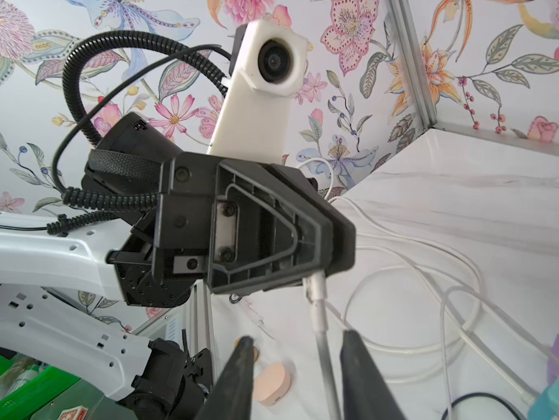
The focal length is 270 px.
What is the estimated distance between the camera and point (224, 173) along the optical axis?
13.1 cm

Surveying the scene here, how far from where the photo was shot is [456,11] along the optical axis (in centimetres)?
50.0

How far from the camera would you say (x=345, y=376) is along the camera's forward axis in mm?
87

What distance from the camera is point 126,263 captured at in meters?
0.233

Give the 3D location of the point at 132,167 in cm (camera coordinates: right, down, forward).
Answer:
(-9.6, -2.6, 18.1)

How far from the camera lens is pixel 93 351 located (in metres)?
0.353

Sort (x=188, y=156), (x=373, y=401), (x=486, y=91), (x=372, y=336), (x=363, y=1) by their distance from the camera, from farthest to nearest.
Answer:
(x=363, y=1) > (x=486, y=91) > (x=372, y=336) > (x=188, y=156) > (x=373, y=401)

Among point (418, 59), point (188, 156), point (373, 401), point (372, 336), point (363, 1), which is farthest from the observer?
point (418, 59)

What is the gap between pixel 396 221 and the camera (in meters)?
0.541

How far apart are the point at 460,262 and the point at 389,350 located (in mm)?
165

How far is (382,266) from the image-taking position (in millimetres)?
485

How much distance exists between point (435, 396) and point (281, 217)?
0.351 m

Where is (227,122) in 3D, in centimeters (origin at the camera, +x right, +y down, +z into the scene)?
(-2.7, -4.3, 14.2)

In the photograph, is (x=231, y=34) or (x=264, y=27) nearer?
(x=264, y=27)

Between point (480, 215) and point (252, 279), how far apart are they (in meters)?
0.486

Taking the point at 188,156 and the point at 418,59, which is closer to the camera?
the point at 188,156

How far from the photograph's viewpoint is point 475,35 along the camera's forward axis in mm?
495

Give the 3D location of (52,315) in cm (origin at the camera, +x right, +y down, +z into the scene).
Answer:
(-26.6, 11.5, 33.7)

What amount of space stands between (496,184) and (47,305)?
698mm

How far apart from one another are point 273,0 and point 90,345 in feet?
2.100

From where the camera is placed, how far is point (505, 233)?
409 mm

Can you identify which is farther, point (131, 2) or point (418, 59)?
point (418, 59)

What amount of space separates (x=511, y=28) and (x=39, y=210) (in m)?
0.959
